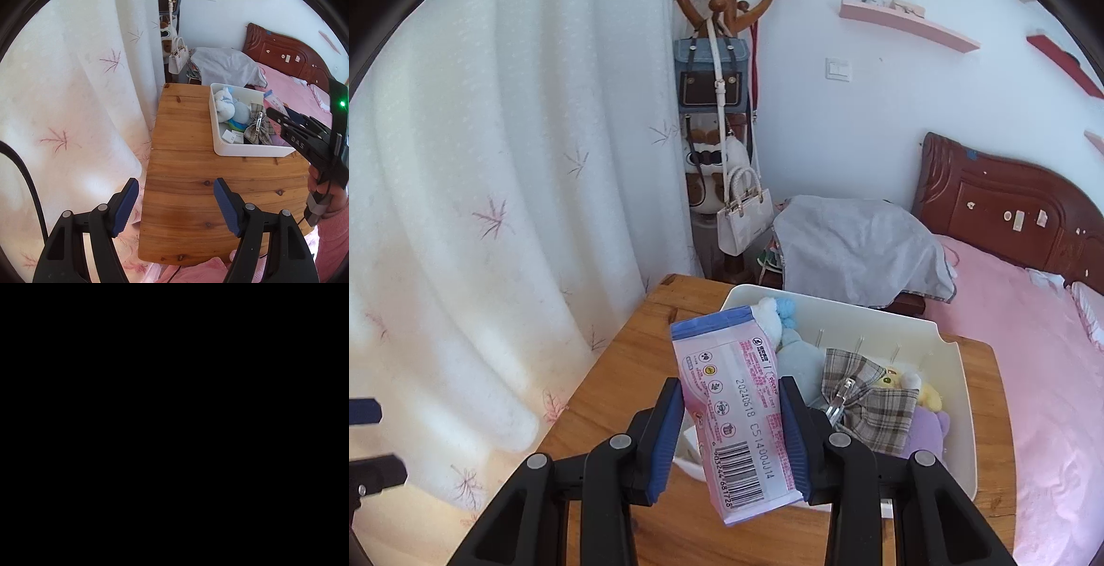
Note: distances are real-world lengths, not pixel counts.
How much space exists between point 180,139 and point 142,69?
0.257 m

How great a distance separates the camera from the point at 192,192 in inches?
13.08

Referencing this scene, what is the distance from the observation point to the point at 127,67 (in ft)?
0.812

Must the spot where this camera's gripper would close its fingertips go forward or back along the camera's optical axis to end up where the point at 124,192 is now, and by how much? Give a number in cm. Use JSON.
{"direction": "back", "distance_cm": 3.9}

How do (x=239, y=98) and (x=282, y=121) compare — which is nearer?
(x=282, y=121)

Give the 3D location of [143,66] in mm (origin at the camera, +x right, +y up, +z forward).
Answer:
(-100, 248, 358)

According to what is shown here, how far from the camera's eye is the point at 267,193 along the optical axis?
12.45 inches

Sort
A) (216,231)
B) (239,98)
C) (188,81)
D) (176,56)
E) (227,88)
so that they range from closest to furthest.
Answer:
(216,231)
(227,88)
(239,98)
(176,56)
(188,81)

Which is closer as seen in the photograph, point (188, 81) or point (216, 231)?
point (216, 231)

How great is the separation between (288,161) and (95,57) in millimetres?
629

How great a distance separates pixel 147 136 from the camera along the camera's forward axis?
46.0 centimetres

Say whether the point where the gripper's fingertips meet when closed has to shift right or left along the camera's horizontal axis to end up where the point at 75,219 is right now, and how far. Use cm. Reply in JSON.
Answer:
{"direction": "left", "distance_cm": 6.7}

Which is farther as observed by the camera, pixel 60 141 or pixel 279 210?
pixel 279 210

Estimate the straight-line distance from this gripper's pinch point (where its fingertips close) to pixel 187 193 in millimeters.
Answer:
223

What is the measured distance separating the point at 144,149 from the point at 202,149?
21.0 centimetres

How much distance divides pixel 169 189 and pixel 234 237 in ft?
0.742

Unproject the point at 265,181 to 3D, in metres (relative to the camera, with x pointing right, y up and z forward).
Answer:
(0.282, -0.114, 0.334)

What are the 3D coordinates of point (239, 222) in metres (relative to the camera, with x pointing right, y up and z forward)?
(0.039, -0.047, 0.064)

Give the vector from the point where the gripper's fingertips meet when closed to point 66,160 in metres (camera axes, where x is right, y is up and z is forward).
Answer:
(-0.150, 0.014, 0.008)

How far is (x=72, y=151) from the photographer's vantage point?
0.142 m

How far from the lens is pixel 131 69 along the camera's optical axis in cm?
34.7

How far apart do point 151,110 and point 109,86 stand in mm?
270

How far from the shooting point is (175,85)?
1.739 ft

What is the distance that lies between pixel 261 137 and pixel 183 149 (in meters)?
0.243

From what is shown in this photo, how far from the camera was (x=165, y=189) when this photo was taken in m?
0.338

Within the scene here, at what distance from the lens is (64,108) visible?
0.112 metres

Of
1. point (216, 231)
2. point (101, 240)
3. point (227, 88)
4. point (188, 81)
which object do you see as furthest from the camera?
point (188, 81)
